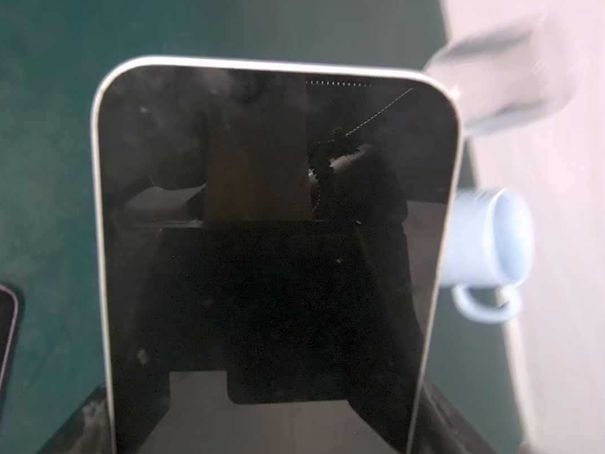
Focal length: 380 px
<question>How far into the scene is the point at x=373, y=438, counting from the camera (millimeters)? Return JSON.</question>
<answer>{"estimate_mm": 94}</answer>
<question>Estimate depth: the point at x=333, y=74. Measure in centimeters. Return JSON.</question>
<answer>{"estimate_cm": 7.2}</answer>
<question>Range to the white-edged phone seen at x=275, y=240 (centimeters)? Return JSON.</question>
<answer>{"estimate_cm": 7.7}</answer>
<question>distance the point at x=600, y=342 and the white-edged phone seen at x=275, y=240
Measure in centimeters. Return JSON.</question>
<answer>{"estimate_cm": 60.8}</answer>
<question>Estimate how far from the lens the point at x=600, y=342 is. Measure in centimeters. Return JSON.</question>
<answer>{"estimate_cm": 54.0}</answer>
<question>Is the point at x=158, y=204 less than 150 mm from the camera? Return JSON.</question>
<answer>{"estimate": true}</answer>
